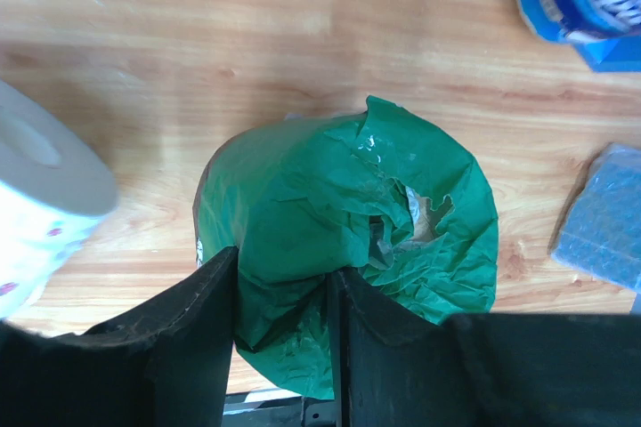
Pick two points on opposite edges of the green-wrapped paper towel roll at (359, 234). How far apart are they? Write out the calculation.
Real size: about 10.1 cm
Endpoints: (238, 286), (486, 180)
Size in pixels = sqrt((486 - 238)^2 + (286 - 180)^2) = 270 px
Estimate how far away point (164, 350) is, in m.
0.07
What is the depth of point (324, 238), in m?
0.12
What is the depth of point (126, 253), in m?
0.27
